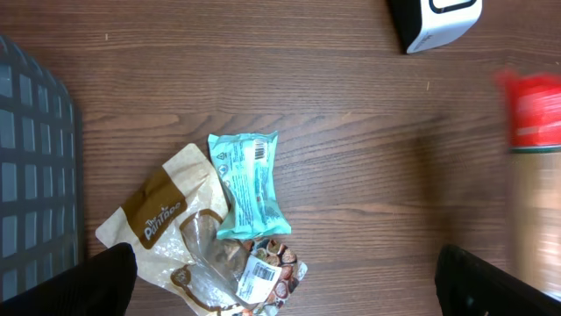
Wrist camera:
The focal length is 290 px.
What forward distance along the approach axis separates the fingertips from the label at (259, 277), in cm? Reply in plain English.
The axial distance from the jaws to the label at (259, 277) is 14.7cm.
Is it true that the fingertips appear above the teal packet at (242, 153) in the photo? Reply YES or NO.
NO.
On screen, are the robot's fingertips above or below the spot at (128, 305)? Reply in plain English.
The robot's fingertips appear above the spot at (128, 305) in the photo.
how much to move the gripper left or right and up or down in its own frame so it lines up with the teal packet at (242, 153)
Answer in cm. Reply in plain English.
Aligning the claw with the teal packet at (242, 153) in the gripper frame takes 4.6cm left and 6.9cm down.
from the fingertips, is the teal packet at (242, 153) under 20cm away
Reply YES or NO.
NO.
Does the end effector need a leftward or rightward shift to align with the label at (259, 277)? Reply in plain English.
In the photo, the label at (259, 277) is found to the left of the gripper.
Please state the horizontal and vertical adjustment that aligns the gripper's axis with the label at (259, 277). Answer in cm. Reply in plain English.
The alignment correction needed for the label at (259, 277) in the tool frame is 2.3cm left and 17.7cm down.
